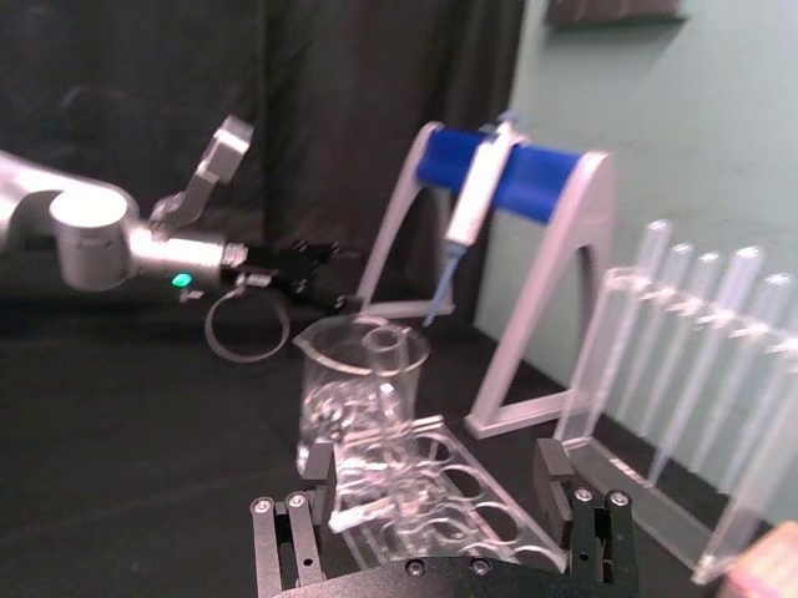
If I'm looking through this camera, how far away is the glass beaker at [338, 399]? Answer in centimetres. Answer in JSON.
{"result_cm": 34.0}
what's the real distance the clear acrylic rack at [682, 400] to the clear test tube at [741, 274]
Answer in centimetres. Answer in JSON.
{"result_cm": 10.6}
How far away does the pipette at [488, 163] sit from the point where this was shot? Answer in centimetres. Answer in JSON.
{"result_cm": 49.3}
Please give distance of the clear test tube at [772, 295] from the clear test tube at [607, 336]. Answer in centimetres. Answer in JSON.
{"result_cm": 12.8}
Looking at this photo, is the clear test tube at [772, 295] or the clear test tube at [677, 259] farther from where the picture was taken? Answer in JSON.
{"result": "clear test tube at [677, 259]"}
